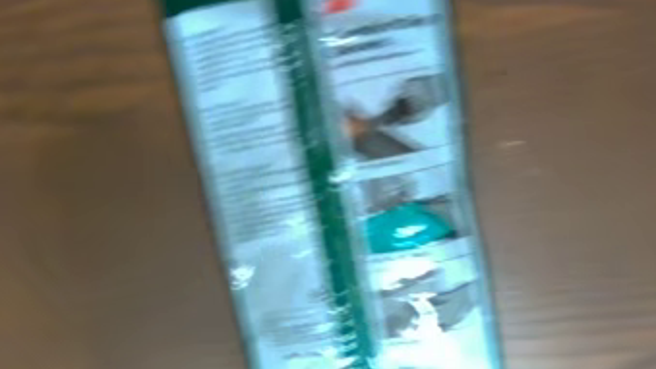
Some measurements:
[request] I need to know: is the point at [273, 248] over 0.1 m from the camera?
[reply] Yep
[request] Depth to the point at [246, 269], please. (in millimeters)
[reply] 334 mm
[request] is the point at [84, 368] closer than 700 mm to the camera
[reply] Yep
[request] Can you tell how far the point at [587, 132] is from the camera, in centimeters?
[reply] 31.7 cm
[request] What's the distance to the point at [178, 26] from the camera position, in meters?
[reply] 0.318 m
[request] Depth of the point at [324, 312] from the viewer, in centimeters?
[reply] 33.0 cm
